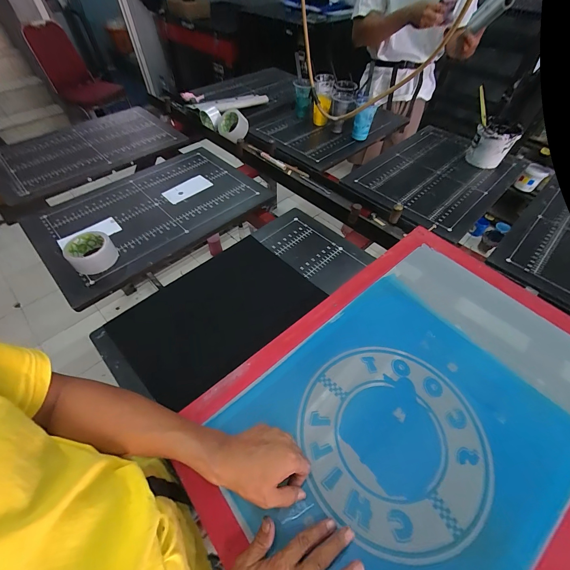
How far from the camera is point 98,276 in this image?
664 millimetres

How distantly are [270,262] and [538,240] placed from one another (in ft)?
2.417

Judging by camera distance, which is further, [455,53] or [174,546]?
[455,53]

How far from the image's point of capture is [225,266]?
691 mm

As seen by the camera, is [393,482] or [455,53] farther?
[455,53]

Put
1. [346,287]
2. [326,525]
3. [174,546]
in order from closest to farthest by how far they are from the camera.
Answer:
[174,546], [326,525], [346,287]

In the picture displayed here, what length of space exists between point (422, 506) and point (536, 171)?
226.0 cm

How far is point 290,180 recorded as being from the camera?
918mm

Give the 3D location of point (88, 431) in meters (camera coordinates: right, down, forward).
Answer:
(-0.227, 0.169, 0.323)

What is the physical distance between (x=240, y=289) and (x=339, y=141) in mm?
819

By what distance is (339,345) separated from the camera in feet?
1.642

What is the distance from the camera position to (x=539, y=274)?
2.243 feet

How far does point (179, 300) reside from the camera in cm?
65.0

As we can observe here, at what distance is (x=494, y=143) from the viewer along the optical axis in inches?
36.53

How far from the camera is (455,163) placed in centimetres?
101.5

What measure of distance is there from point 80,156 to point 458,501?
4.614 ft

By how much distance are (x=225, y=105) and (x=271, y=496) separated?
141.9 centimetres

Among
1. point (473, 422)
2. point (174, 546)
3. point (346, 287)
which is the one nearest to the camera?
point (174, 546)

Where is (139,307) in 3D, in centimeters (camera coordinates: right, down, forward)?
(-32.4, 4.9, 62.2)

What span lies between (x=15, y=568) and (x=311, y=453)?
1.062ft

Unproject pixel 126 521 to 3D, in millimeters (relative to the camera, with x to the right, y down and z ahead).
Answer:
(-143, 213, 252)

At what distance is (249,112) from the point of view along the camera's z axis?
1.258 metres

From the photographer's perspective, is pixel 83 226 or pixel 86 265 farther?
pixel 83 226
